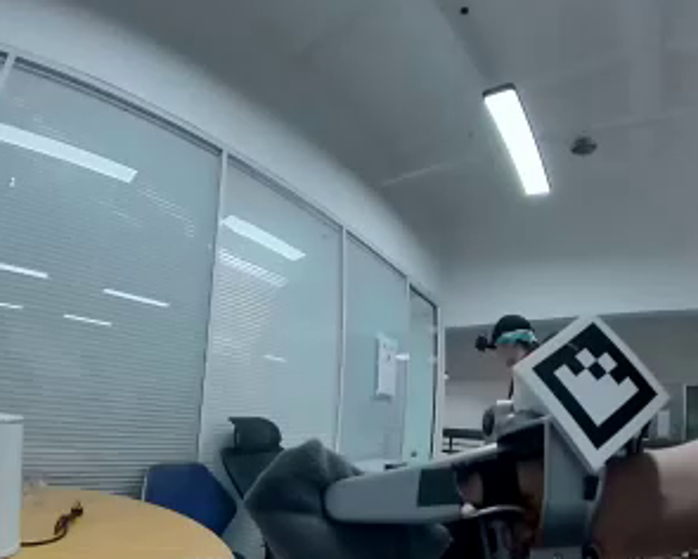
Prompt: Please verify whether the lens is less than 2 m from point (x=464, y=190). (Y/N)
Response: N.

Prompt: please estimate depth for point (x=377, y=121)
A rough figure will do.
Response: ~3.5 m.

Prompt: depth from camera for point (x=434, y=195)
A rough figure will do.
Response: ~4.5 m.

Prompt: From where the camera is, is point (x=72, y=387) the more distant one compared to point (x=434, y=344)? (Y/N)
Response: N.

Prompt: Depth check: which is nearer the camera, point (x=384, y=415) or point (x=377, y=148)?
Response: Point (x=384, y=415).

